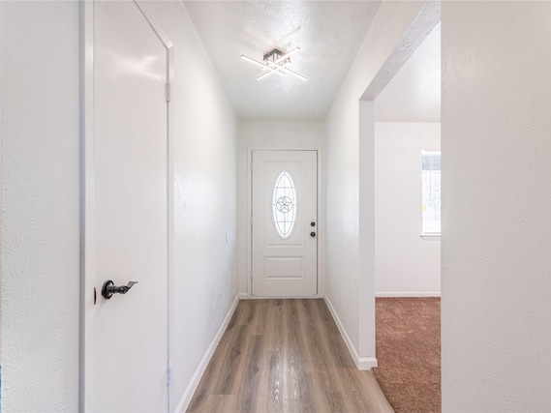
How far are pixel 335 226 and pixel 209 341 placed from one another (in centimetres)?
175

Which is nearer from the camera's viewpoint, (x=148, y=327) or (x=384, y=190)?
(x=148, y=327)

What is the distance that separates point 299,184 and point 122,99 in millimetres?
3058

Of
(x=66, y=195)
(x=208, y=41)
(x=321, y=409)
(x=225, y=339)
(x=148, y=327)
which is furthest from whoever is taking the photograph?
(x=225, y=339)

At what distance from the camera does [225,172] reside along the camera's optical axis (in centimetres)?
310

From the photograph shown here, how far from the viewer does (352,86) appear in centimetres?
238

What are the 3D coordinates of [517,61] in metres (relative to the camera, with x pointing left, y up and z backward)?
(-0.63, 0.38, -0.69)

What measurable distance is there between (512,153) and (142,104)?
138 centimetres

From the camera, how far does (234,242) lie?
3.72m

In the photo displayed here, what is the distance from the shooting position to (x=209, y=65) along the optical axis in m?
2.36

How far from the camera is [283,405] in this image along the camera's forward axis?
1.78 meters

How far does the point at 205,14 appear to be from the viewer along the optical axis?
1820 millimetres

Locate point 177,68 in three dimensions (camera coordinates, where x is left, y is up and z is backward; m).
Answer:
(0.58, 0.83, -1.68)

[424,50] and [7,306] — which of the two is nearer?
[7,306]

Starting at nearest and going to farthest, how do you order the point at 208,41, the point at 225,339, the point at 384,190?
the point at 208,41
the point at 225,339
the point at 384,190

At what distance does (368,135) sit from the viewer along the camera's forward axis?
2170 millimetres

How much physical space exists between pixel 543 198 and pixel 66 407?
4.54ft

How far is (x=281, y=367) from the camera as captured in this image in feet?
7.21

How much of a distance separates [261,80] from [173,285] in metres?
2.09

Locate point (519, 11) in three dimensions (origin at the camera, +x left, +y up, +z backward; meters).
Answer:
(-0.63, 0.50, -0.68)

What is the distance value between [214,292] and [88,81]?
2.03m

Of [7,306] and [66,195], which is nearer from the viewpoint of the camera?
[7,306]

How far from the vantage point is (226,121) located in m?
3.15
